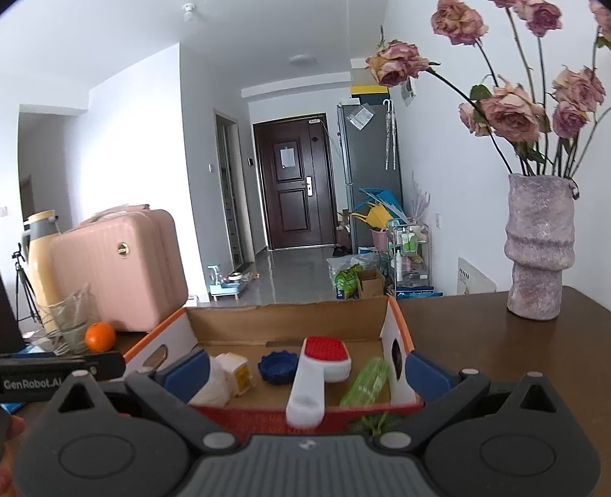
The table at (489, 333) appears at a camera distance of 389 mm.
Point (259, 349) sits 436 mm from the camera.
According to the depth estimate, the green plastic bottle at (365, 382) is 291 mm from the camera.
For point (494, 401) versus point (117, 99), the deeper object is point (117, 99).
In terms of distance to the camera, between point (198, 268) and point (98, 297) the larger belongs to point (198, 268).
